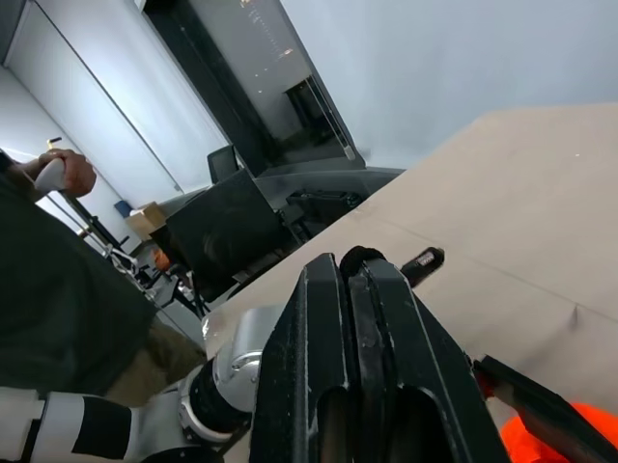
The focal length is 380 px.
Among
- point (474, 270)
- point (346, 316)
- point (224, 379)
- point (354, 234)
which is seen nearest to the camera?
point (346, 316)

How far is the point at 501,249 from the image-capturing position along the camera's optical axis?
454 millimetres

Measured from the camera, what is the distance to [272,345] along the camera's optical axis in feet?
0.219

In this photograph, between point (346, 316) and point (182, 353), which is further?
point (182, 353)

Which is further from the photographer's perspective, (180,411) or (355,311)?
(180,411)

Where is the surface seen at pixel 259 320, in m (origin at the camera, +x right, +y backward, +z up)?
(-0.034, -0.295, -0.070)

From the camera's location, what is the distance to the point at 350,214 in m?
0.790

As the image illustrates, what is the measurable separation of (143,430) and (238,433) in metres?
0.088

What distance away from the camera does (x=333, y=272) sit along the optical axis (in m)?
0.082

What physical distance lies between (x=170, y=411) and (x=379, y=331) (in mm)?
332

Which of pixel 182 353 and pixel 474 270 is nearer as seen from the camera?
pixel 474 270

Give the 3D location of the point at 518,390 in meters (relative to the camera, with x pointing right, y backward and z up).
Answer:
(0.114, -0.200, -0.085)

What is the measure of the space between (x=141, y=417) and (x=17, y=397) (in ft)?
0.323

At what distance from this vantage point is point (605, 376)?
0.285 m

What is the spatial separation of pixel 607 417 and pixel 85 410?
38.1cm

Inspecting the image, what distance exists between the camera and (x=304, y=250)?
0.774 metres

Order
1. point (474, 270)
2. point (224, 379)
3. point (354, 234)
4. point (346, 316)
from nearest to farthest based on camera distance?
point (346, 316)
point (224, 379)
point (474, 270)
point (354, 234)

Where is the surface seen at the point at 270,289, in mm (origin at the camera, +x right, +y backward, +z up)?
(-63, -739, -114)

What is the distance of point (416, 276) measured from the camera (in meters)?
0.217

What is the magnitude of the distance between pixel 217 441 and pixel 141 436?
71mm

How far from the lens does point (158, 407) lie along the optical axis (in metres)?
0.344

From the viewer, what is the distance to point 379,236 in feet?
2.138

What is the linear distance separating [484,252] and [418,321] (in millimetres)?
450
